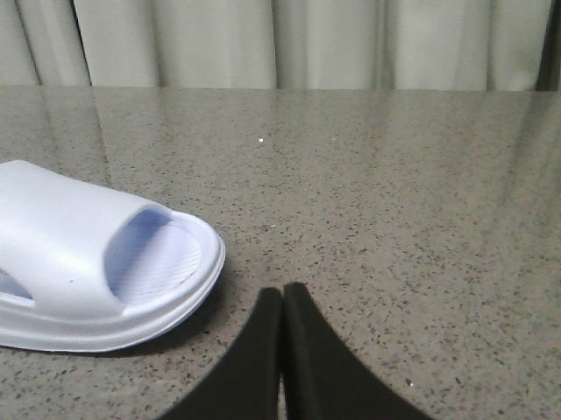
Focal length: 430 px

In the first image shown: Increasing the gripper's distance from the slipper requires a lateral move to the right.
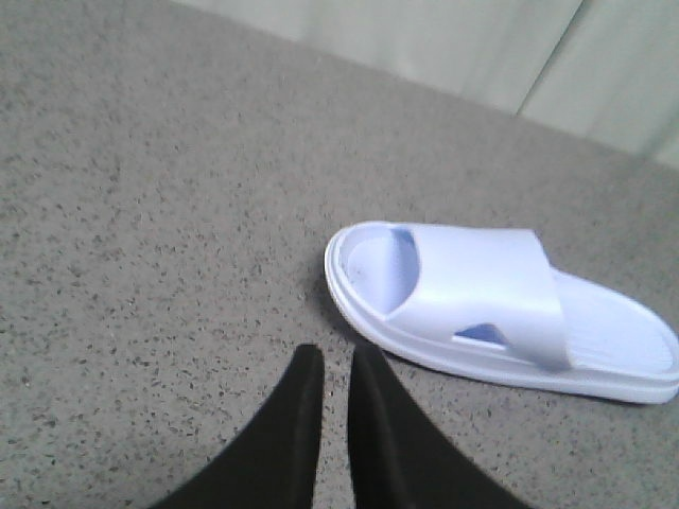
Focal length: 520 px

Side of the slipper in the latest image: right.
